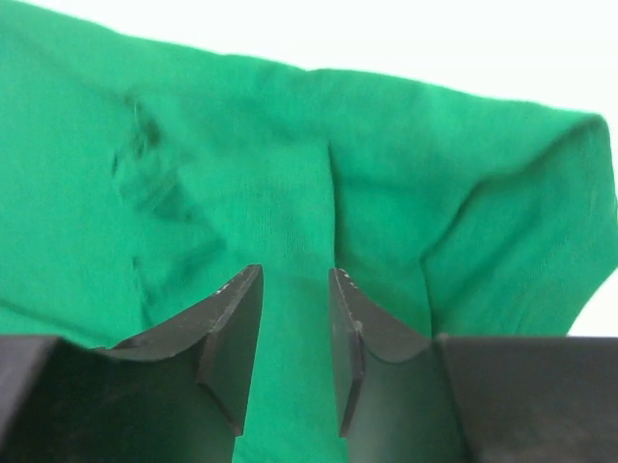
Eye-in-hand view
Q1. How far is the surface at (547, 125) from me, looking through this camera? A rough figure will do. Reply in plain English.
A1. I'd say 154 mm.

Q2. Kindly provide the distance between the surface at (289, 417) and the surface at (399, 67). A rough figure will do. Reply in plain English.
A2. It's about 200 mm.

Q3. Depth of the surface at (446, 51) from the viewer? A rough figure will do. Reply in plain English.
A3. It's about 178 mm away.

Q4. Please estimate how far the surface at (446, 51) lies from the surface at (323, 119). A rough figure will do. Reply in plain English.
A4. Estimated: 66 mm.

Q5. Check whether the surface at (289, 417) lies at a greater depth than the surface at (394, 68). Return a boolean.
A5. true

